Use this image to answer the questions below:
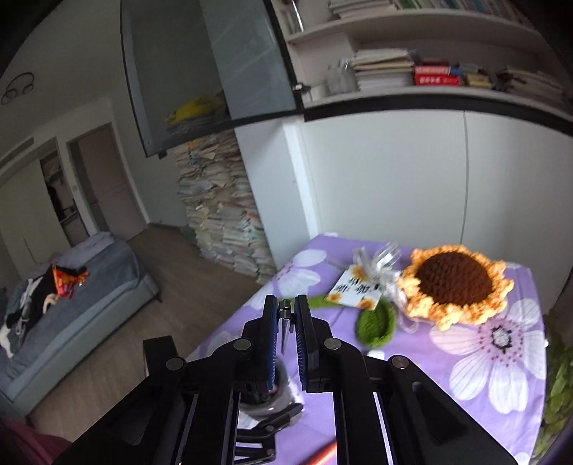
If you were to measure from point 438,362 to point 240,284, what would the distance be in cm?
125.6

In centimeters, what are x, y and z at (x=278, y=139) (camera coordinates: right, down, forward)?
(-2.0, -34.6, 67.2)

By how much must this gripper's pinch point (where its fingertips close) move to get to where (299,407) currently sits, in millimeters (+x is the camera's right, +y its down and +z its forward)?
(14, 135, 57)

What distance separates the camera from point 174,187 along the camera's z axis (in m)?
2.17

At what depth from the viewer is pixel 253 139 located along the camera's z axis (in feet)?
2.40

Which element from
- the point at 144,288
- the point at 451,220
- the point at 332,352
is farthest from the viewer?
the point at 144,288

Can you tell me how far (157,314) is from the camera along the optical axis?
1259mm

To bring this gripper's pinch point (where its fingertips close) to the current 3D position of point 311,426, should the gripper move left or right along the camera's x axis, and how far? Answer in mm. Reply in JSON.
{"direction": "right", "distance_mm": 32}

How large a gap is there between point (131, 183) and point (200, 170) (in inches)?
111.34

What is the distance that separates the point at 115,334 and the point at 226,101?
159.7 cm

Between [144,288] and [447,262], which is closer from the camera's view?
[447,262]

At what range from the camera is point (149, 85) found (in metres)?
0.30

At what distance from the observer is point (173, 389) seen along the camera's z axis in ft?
0.17

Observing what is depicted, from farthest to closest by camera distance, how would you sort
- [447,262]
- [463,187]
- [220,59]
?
[463,187] → [220,59] → [447,262]

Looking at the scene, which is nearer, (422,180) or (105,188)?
(422,180)

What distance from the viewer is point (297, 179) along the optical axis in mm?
724

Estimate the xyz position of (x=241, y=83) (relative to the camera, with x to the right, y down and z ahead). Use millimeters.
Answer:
(-115, -435, 471)

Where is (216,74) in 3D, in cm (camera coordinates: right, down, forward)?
(-17.1, -42.6, 41.2)

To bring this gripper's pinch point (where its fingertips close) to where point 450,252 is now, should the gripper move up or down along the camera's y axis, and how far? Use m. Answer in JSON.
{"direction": "up", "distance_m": 0.023}

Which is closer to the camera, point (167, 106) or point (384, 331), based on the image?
point (384, 331)

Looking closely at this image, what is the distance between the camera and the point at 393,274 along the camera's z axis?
30.1 centimetres

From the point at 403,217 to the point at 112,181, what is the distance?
4.01 m

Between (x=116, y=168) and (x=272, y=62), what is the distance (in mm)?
3660

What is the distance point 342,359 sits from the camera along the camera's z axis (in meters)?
0.07

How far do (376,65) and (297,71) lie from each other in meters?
0.27

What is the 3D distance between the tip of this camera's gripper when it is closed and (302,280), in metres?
0.34

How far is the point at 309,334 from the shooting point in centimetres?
8.4
